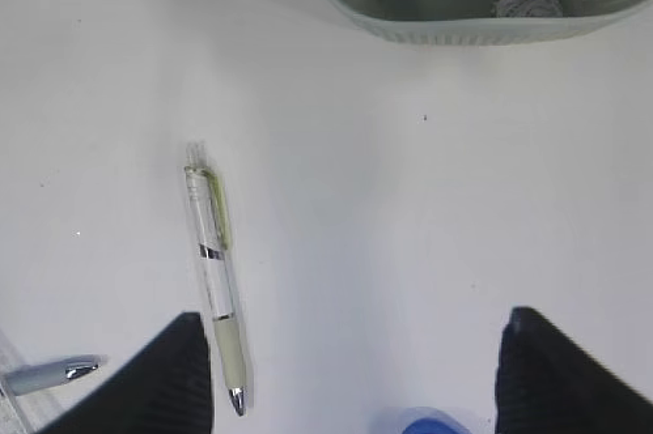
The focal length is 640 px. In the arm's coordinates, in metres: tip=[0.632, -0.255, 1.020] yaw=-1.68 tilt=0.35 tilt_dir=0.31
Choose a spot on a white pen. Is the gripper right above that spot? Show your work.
White pen: pixel (203, 186)
Where the gripper would land: (404, 196)
Error right in the image ≈ -0.109 m
Error up in the image ≈ 0.005 m
Image right, in the arm's axes = (cos(yaw), sin(yaw)) = (cos(-1.68), sin(-1.68)) = (-0.109, -0.994)
Image up, in the arm's axes = (-sin(yaw), cos(yaw)) = (0.994, -0.109)
Move = error right * image right + error up * image up = -0.109 * (-0.109, -0.994) + 0.005 * (0.994, -0.109) = (0.017, 0.108) m
Target = tip + move = (0.632, -0.255) + (0.017, 0.108) = (0.649, -0.147) m
Length of the move = sqrt(0.017^2 + 0.108^2) = 0.109 m
Lined up (within 0.02 m)? 0.109 >= 0.02, so no
